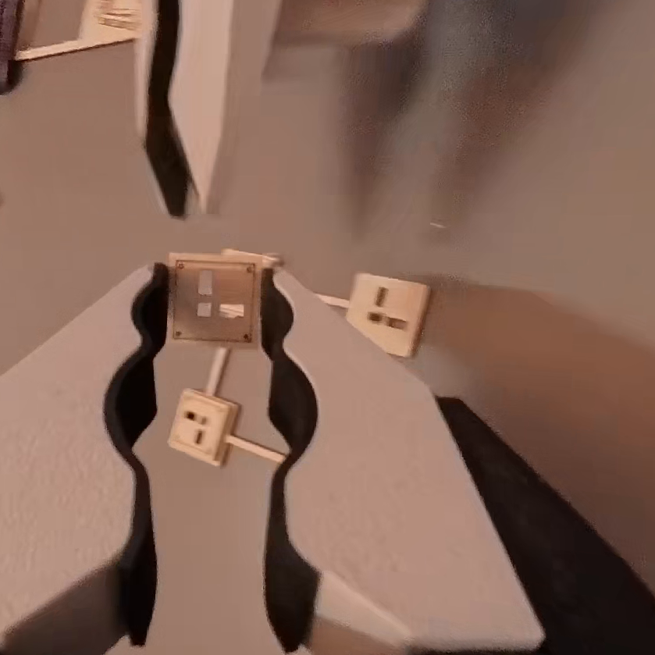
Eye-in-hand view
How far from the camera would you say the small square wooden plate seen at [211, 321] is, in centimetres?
14.5 centimetres
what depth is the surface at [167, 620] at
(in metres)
0.239 metres
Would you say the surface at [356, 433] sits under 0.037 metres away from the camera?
No
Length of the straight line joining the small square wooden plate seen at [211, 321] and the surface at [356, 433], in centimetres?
6.4 centimetres
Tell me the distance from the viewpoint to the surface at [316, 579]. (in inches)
2.7 inches
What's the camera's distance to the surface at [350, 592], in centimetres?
6.9 centimetres
